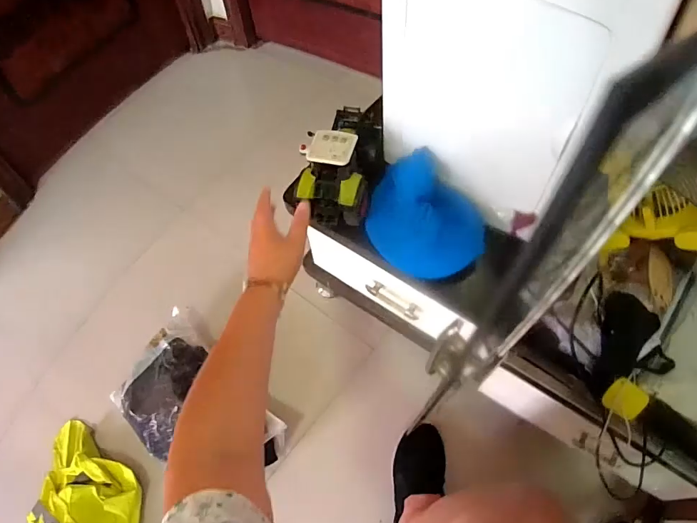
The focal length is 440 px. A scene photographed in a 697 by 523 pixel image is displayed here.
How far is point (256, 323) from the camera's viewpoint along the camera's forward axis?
414 mm

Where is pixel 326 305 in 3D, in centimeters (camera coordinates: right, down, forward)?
(-4.5, 8.9, 88.7)

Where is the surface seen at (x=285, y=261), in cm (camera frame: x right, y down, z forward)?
(-6.8, -0.1, 47.4)

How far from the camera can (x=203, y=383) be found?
0.347 metres

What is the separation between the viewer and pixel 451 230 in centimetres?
57.3

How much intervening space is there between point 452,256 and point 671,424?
15.74 inches

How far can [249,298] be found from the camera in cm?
43.7

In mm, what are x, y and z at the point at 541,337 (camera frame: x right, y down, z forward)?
(254, 96, 533)

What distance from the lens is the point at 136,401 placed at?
72.9 cm

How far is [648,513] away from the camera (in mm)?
585

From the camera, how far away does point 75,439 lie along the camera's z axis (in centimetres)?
75.8

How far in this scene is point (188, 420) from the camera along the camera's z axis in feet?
1.025

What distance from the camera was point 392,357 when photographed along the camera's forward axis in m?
0.756

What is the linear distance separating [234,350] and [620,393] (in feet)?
1.523
